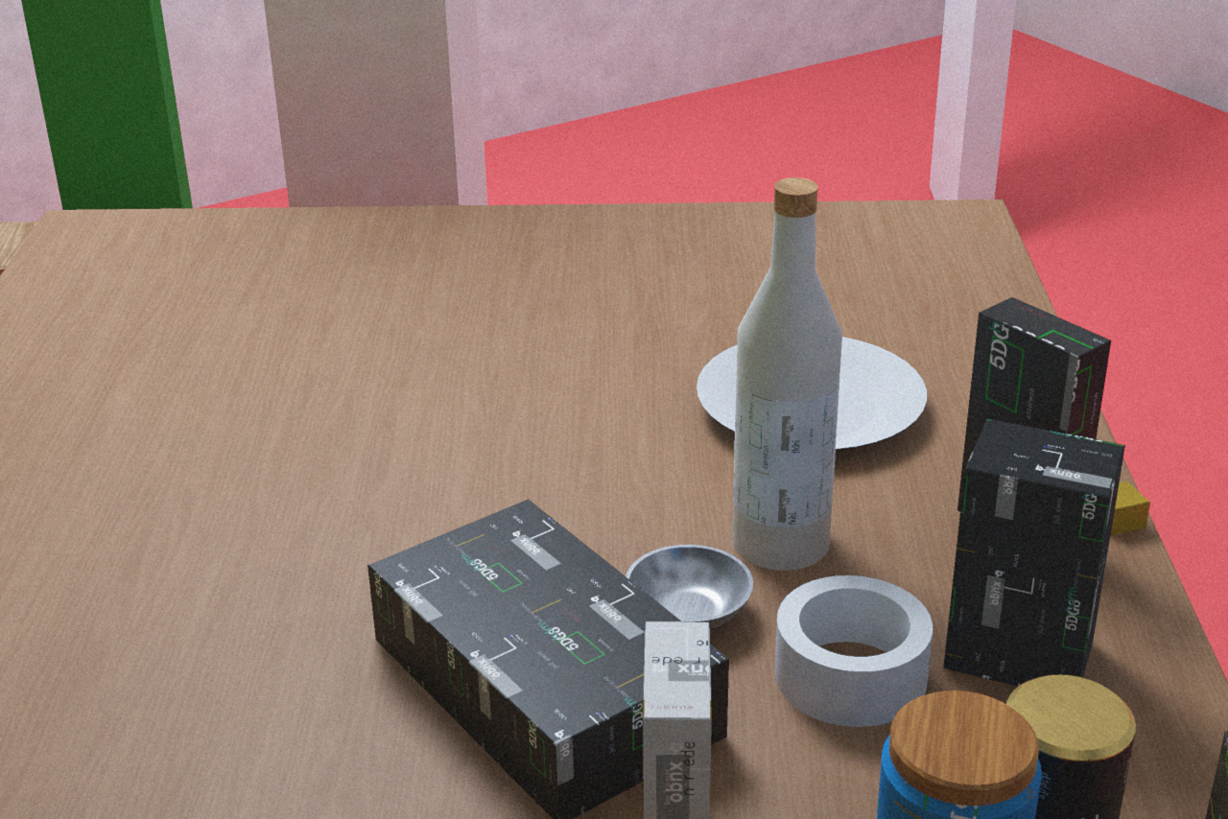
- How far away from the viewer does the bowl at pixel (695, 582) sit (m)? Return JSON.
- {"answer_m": 1.3}
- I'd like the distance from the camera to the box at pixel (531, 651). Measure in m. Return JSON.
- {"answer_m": 1.1}
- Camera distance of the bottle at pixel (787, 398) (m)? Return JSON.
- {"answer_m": 1.2}
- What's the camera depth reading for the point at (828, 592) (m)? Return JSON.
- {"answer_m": 1.2}
